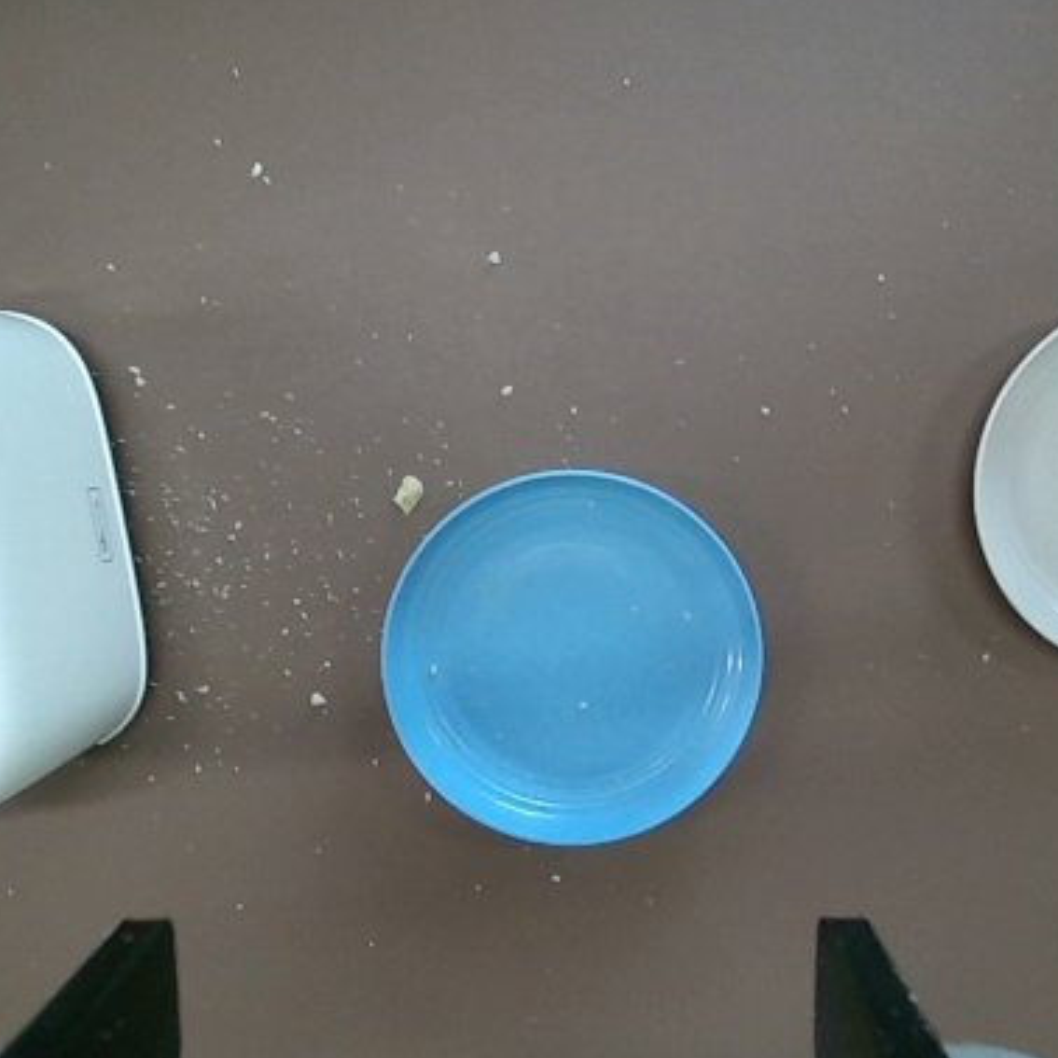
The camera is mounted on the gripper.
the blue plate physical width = 0.198 m
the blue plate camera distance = 0.580 m
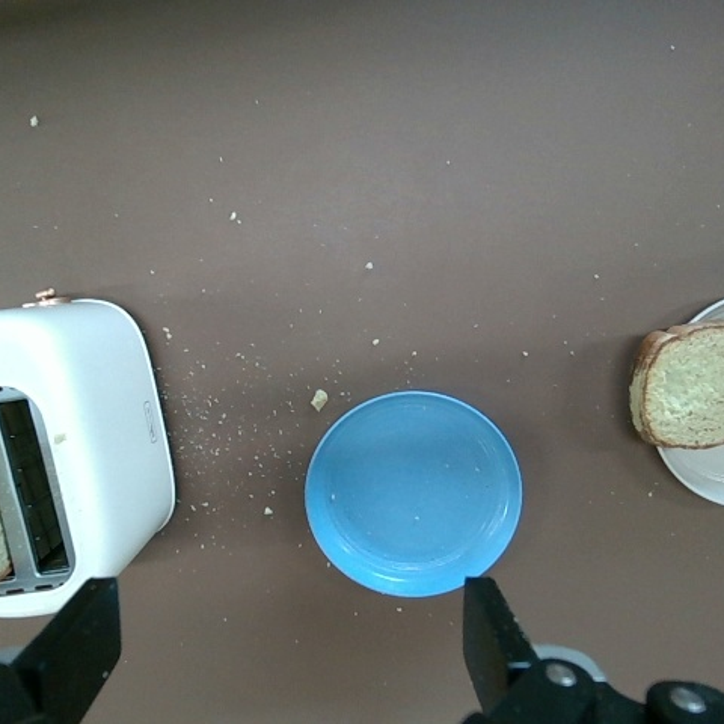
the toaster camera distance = 0.394 m
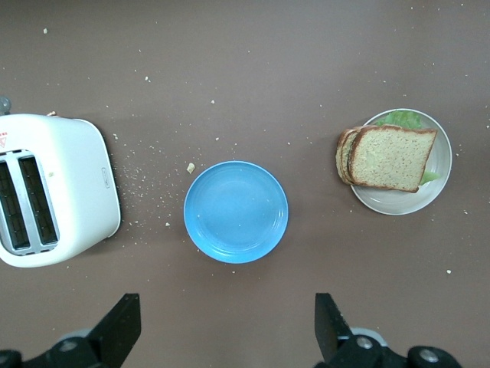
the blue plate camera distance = 0.577 m
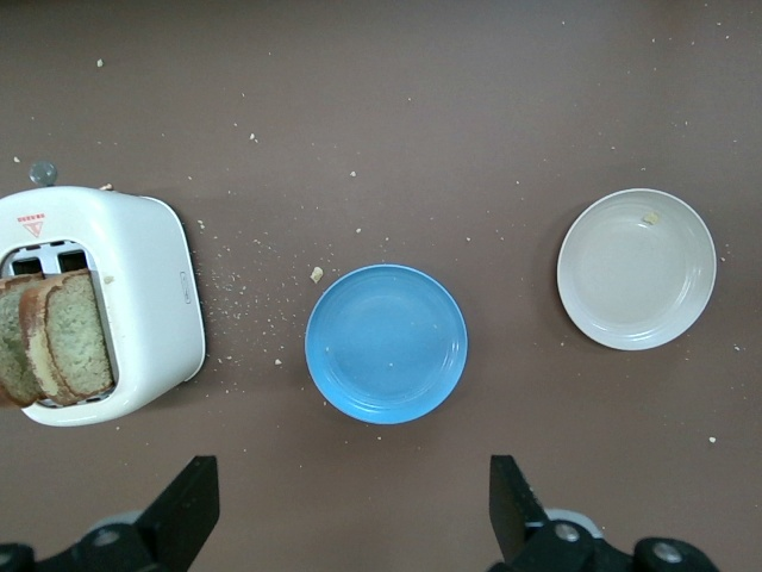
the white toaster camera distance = 0.409 m
